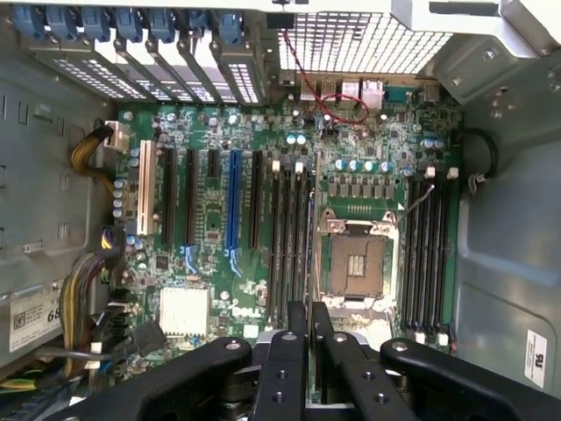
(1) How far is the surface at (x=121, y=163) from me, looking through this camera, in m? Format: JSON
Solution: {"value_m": 0.326}
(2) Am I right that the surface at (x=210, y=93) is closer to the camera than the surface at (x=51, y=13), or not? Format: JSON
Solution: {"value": false}
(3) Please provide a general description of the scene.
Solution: The photo shows the interior of an open metal computer case, with a circuit board containing expansion slots, memory slots and a processor socket. Bundles of cables run along the left side, and a black gripper extends into view from the bottom edge.
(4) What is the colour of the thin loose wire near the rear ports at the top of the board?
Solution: The thin loose wire is red.
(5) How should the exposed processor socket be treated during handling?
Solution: Avoid touching its contacts.
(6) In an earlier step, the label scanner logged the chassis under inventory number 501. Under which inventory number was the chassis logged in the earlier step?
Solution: Inventory number 501.
